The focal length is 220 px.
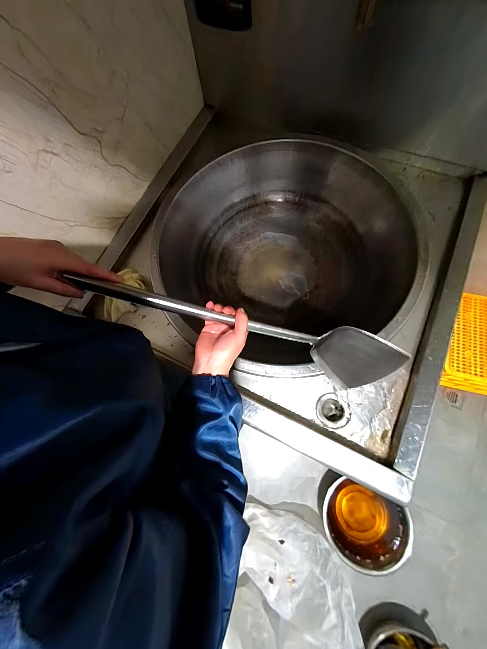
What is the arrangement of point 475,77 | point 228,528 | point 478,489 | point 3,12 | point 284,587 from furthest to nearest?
point 478,489 → point 284,587 → point 475,77 → point 3,12 → point 228,528

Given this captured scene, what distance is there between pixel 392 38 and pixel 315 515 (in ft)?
5.507

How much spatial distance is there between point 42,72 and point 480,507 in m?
2.224

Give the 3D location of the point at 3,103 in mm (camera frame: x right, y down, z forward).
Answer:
(-444, -409, 401)

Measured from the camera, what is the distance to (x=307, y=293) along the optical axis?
78.3 centimetres

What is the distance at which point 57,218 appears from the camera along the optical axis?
0.541m

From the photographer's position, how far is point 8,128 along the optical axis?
415 mm

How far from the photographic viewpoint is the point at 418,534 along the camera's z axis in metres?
0.986

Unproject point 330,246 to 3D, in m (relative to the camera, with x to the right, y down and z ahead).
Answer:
(0.310, -0.280, 0.774)

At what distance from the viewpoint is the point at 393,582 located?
104.4 centimetres

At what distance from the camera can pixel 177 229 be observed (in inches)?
28.39

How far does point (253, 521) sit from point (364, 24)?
1659 millimetres

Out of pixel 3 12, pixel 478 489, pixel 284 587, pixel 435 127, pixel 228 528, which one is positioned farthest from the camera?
pixel 478 489

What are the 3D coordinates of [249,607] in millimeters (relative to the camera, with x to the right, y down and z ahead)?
(25, 1162, 888)

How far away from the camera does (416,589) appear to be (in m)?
1.014

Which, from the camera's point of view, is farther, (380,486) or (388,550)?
(388,550)

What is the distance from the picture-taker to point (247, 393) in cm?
55.9

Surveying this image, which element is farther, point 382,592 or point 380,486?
point 382,592

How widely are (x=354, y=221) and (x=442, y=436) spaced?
125.5 centimetres

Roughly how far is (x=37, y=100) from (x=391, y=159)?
0.902 meters

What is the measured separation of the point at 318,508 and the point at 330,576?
0.228m

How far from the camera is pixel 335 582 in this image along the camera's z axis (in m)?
0.840
